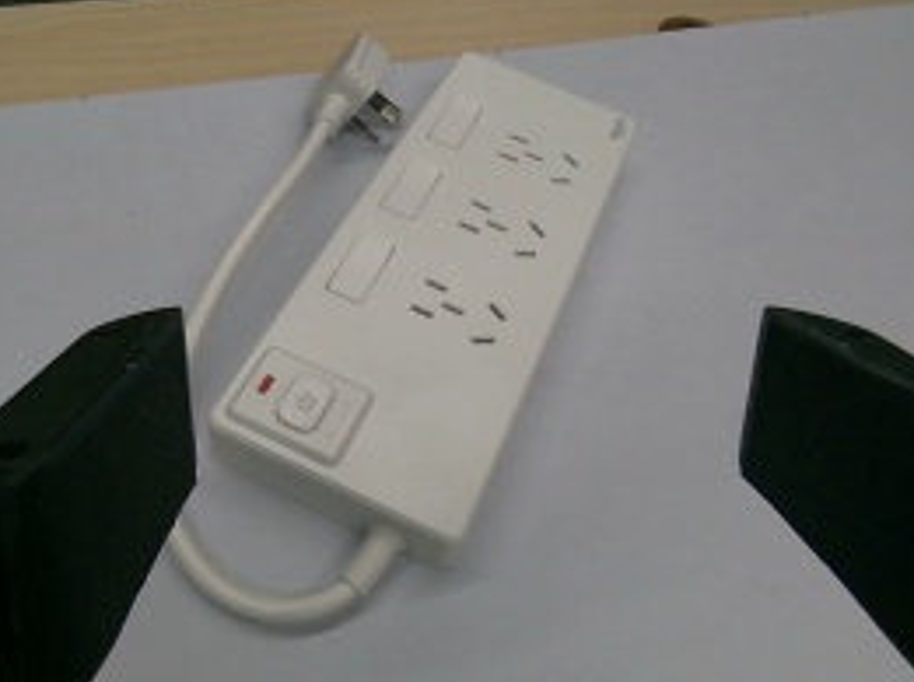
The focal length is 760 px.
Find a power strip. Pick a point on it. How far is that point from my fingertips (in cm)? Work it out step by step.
Where the fingertips would meet: at (489, 390), depth ≈ 11.2 cm
Power strip: at (365, 410), depth ≈ 24.0 cm
Forward = object depth − fingertip depth = 24.0 − 11.2 = 12.8 cm
Right of the fingertips ≈ -2.7 cm
Down from the fingertips ≈ 1.4 cm
Straight-line distance = √(forward² + right² + down²) = √(12.8² + (-2.7)² + 1.4²) = 13.2 cm
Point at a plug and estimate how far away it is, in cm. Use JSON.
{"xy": [351, 103], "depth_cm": 31.8}
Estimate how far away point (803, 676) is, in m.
0.240
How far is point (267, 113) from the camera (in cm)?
34.2
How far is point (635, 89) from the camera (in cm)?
39.0
